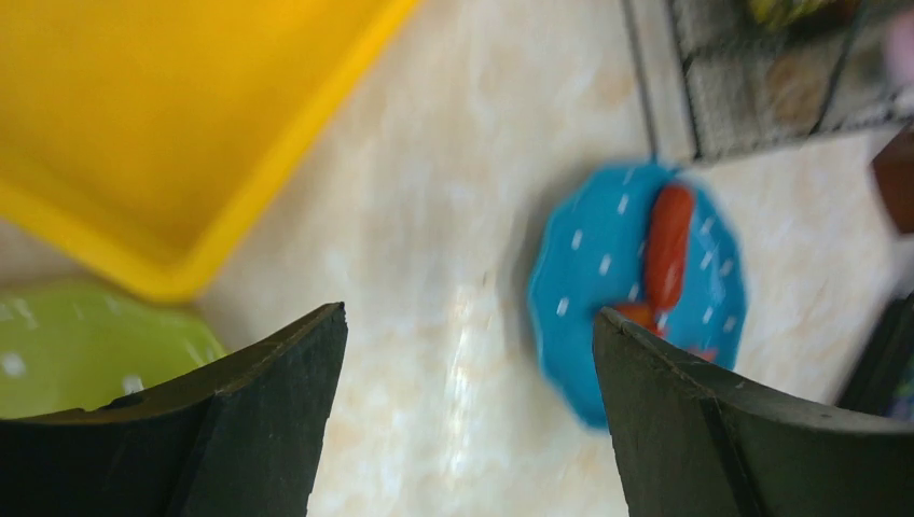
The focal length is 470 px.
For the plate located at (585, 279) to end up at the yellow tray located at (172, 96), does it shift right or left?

left

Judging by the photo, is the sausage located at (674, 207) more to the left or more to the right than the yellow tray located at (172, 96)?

right

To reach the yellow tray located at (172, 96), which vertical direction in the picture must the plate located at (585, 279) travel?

up

